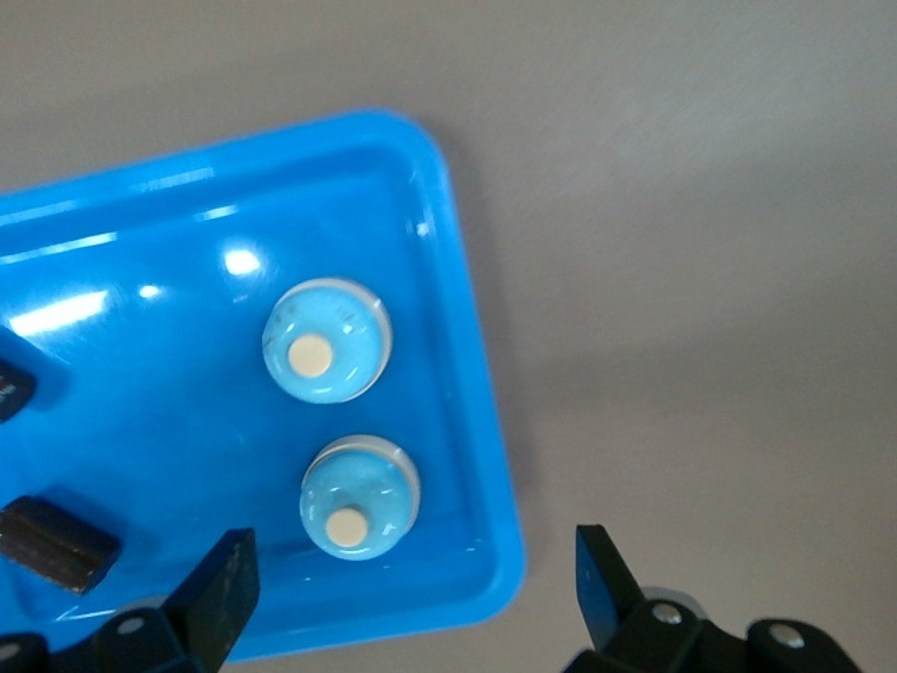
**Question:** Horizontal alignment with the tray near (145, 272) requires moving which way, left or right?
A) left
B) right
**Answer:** A

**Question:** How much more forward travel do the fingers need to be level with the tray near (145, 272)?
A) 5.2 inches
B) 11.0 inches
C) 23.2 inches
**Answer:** A

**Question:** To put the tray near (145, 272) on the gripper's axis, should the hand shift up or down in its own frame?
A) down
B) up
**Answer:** B

